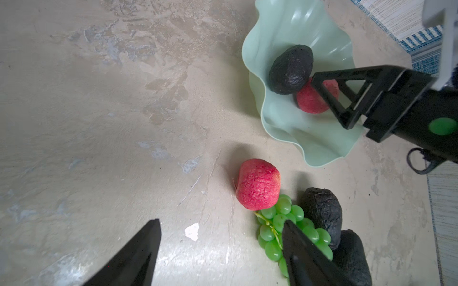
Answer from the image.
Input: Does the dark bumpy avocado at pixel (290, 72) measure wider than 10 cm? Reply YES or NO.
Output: NO
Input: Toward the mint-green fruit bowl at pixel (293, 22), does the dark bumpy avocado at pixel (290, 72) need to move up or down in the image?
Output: up
